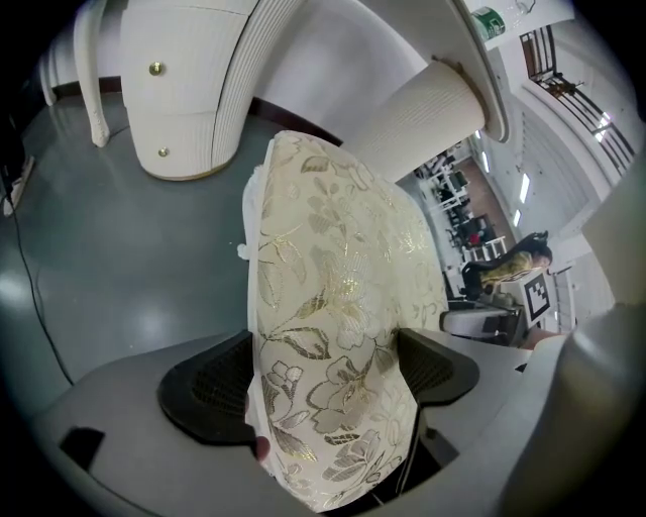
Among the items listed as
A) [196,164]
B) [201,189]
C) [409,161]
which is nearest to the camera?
[196,164]

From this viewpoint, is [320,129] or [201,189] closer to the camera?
[201,189]

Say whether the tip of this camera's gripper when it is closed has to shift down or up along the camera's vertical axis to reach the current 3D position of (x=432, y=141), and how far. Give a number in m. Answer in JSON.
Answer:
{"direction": "up", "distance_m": 0.453}

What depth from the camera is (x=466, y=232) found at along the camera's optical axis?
3.923 m

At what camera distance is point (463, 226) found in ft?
13.007

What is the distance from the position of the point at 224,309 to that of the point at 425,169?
6.647m

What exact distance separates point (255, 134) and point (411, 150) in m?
0.696

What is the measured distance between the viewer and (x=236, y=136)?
1.344ft

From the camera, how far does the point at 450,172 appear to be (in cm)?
411.9

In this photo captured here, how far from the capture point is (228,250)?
409mm

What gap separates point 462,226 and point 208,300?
20.138 feet

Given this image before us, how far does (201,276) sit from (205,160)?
0.361m

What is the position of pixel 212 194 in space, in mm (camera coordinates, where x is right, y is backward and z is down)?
(-378, -420, -209)

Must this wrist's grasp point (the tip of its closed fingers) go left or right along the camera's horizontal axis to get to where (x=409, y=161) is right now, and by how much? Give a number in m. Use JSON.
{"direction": "right", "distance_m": 0.309}

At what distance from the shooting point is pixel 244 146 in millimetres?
536

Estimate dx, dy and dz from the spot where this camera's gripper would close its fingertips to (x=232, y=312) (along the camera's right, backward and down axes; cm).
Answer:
(-26.2, -25.6, 9.9)

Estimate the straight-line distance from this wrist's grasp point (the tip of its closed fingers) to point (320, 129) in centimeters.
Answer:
105.0

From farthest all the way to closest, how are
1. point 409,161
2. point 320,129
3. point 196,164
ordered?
point 320,129, point 409,161, point 196,164

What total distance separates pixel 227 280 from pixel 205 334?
0.158 meters

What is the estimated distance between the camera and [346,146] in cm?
53.6

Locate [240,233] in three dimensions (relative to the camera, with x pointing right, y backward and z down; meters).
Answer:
(-0.270, -0.444, -0.073)

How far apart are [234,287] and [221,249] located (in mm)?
117

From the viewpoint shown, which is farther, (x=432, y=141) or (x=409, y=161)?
(x=409, y=161)

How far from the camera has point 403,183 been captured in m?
1.691

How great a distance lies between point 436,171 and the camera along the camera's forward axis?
14.732ft

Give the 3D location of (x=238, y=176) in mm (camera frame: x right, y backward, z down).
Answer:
(-329, -492, -305)
